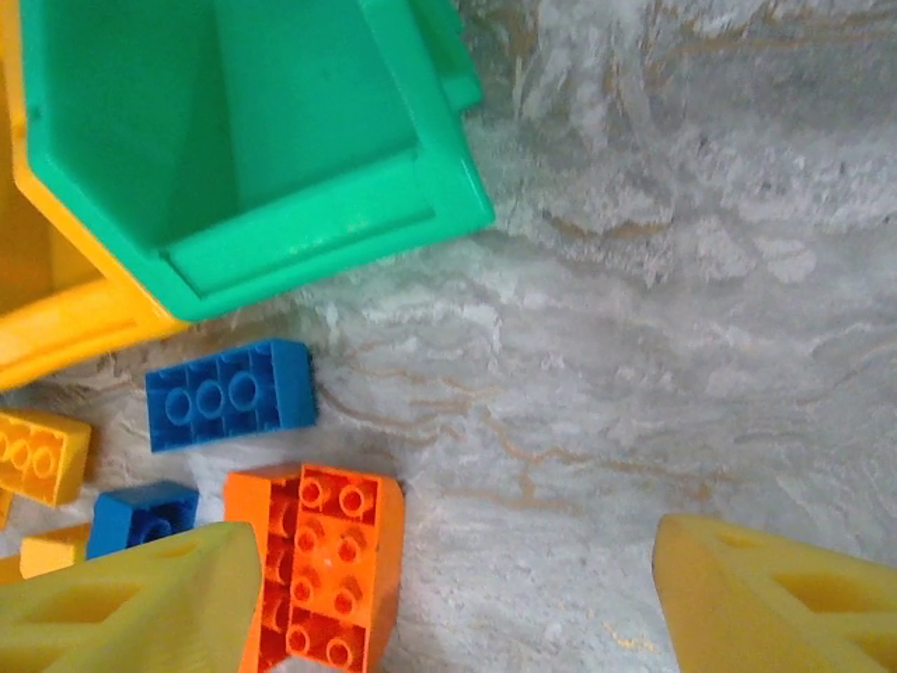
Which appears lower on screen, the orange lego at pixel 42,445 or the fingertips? the fingertips
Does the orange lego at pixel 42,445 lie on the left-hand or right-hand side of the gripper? left
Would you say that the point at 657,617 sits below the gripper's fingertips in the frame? yes
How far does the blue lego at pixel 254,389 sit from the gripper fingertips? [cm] 13.1 centimetres
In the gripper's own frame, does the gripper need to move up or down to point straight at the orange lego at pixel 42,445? down
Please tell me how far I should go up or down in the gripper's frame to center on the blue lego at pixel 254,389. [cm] 3.1 centimetres down
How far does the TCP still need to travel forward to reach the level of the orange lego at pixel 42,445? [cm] 12.6 centimetres
